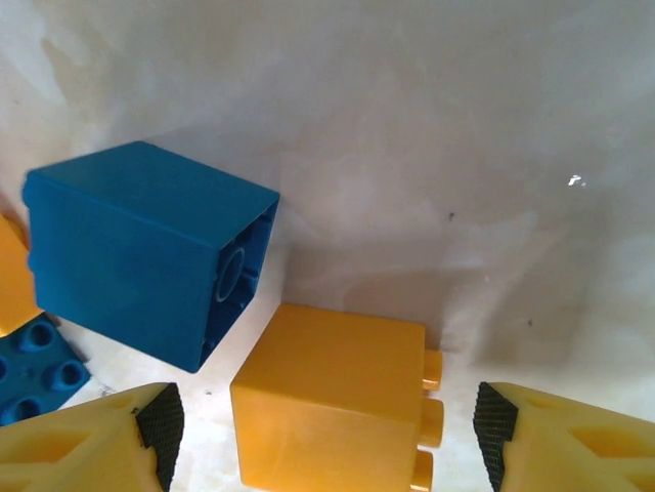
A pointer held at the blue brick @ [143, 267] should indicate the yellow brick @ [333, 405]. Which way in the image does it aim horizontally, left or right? right
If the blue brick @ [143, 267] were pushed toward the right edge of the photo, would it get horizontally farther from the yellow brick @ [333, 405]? no
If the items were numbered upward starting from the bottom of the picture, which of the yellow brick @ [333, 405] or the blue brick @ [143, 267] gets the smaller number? the yellow brick
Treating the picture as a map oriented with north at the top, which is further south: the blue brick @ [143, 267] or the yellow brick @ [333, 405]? the yellow brick
